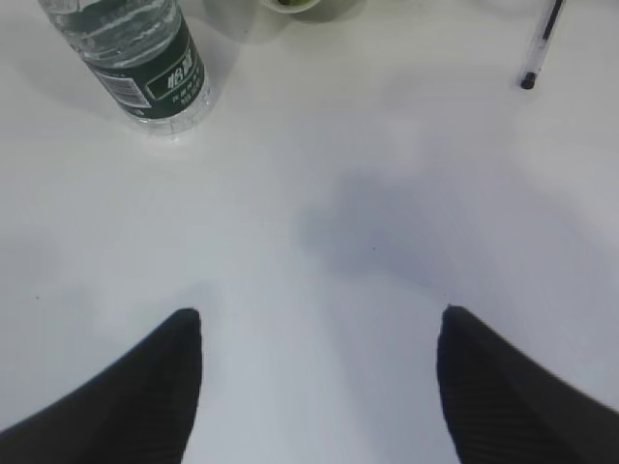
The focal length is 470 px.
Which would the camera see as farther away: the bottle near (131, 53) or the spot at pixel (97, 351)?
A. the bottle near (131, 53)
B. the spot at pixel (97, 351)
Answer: B
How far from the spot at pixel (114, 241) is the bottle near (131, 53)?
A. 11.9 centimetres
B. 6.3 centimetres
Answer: A
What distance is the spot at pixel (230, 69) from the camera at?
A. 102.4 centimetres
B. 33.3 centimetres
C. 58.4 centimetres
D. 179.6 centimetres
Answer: B
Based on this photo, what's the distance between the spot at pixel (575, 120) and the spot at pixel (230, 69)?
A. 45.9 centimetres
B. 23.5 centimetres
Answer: B
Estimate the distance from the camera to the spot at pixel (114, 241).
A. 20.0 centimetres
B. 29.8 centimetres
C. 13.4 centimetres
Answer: B
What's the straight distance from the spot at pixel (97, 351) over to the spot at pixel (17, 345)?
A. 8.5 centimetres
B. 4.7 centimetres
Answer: B
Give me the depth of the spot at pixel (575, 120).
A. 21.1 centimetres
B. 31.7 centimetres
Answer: B
